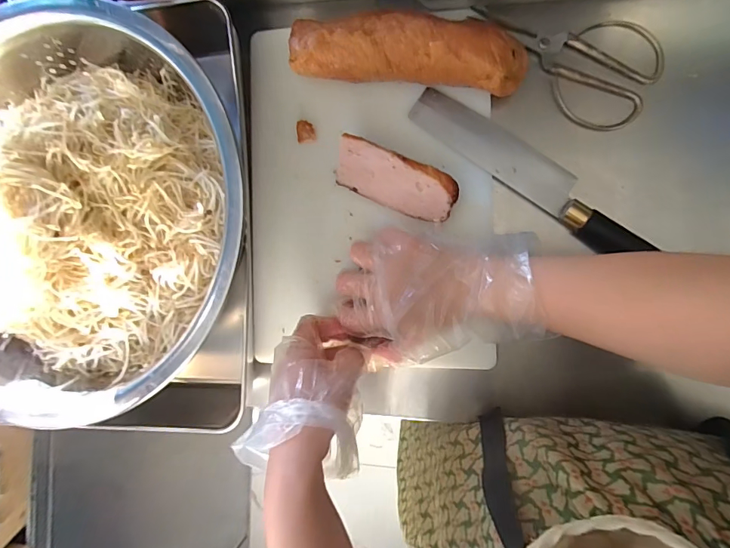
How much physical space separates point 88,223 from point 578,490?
0.435 m

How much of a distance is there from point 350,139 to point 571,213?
8.48 inches

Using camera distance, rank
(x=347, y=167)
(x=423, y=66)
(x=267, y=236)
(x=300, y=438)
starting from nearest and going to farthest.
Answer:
(x=300, y=438) → (x=423, y=66) → (x=347, y=167) → (x=267, y=236)

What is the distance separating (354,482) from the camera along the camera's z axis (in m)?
1.244

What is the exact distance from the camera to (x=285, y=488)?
323mm

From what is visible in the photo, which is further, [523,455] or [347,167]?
[347,167]

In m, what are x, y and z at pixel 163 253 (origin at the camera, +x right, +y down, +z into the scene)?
(-0.188, -0.021, 0.409)

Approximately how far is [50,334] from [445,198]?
0.384 metres

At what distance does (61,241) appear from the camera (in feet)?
1.245

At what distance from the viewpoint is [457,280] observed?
0.361m

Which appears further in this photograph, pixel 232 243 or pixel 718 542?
pixel 232 243

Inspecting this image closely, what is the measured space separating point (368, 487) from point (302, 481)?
1.037m

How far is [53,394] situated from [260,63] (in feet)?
1.222

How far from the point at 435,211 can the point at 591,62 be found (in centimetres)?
20.2

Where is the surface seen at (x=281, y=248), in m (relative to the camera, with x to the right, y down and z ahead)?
(-0.087, -0.029, 0.458)

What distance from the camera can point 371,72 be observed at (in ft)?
1.245

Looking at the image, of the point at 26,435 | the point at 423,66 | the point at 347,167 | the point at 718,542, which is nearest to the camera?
the point at 718,542

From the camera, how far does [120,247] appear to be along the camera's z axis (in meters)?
0.399

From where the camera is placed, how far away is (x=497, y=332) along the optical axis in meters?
0.347

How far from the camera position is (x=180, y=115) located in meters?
0.419

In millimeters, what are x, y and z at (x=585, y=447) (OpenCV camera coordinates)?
(168, 131, 335)

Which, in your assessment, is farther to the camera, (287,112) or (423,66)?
(287,112)

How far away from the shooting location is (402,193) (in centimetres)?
40.3
